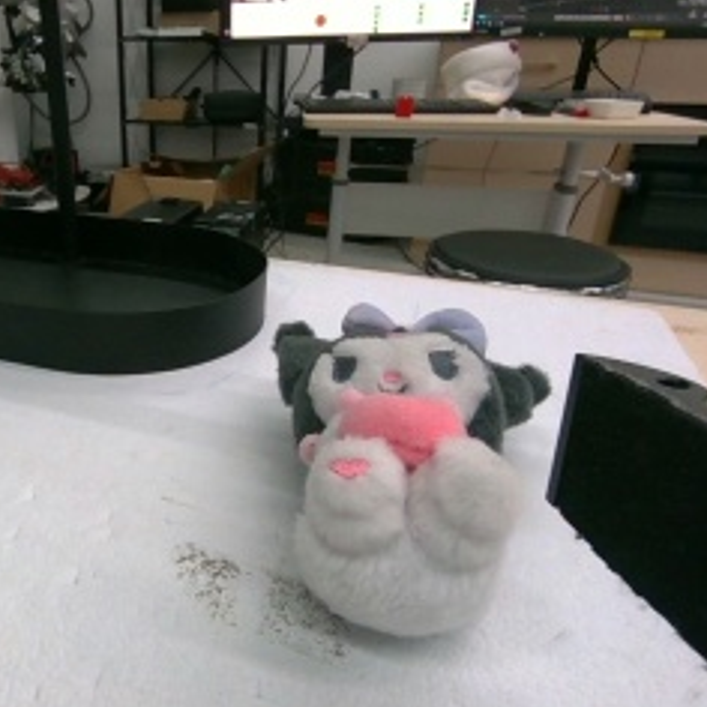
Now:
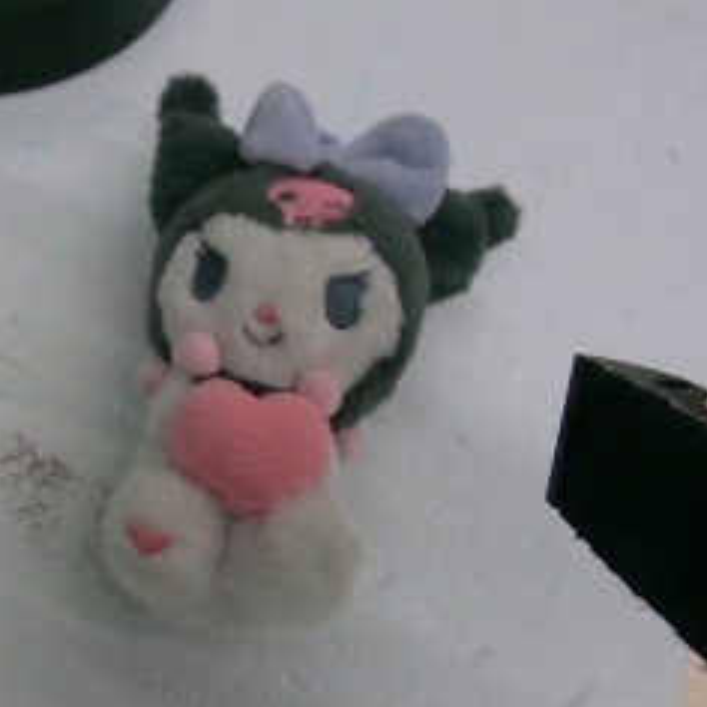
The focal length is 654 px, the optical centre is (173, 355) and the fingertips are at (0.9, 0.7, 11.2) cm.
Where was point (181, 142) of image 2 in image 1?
[298, 344]
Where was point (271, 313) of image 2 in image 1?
[395, 373]
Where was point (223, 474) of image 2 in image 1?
[395, 424]
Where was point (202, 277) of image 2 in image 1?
[338, 371]
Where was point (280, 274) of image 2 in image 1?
[395, 353]
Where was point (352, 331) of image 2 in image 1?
[455, 379]
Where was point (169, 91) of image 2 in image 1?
[281, 329]
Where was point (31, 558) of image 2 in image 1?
[214, 627]
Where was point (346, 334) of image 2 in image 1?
[451, 381]
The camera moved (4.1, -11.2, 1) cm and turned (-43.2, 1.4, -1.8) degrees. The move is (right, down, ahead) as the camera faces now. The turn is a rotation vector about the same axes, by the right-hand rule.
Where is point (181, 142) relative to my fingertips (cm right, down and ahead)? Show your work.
In image 1: (298, 344)
Lens distortion: small
Corrected for the turn = (298, 344) rotated by (43.2, -1.4, 1.8) degrees = (336, -272)
Parallax in y = -272 − 142 = -414 px
Pixels from centre = -272 − 355 = -627 px
Depth = (focal length × move down − pixels from centre × move ahead) ÷ parallax = (654 × (-11.2) − (-627) × 1) ÷ (-414) = (-7324.8 − (-627)) ÷ (-414) = -6697.8 ÷ (-414) = 16.2 cm
Right of the camera = (x − centre x) × depth ÷ focal length = (181 − 173) × 16.2 ÷ 654 = 0.2 cm
Down from the camera = (y − centre y) × depth ÷ focal length = (142 − 355) × 16.2 ÷ 654 = -5.3 cm
Offset = (right, down, depth) − fingertips = (0.2, -5.3, 16.2) − (0.9, 0.7, 11.2) = (-0.7, -6.0, 5.0) cm
Between the fingers? no
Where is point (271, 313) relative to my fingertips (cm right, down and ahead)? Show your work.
In image 1: (395, 373)
Lens distortion: small
Corrected for the turn = (395, 373) rotated by (43.2, -1.4, 1.8) degrees = (455, -212)
Parallax in y = -212 − 313 = -525 px
Pixels from centre = -212 − 355 = -567 px
Depth = (focal length × move down − pixels from centre × move ahead) ÷ parallax = (654 × (-11.2) − (-567) × 1) ÷ (-525) = (-7324.8 − (-567)) ÷ (-525) = -6757.8 ÷ (-525) = 12.9 cm
Right of the camera = (x − centre x) × depth ÷ focal length = (271 − 173) × 12.9 ÷ 654 = 1.9 cm
Down from the camera = (y − centre y) × depth ÷ focal length = (313 − 355) × 12.9 ÷ 654 = -0.8 cm
Offset = (right, down, depth) − fingertips = (1.9, -0.8, 12.9) − (0.9, 0.7, 11.2) = (1.0, -1.5, 1.7) cm
Between the fingers? no
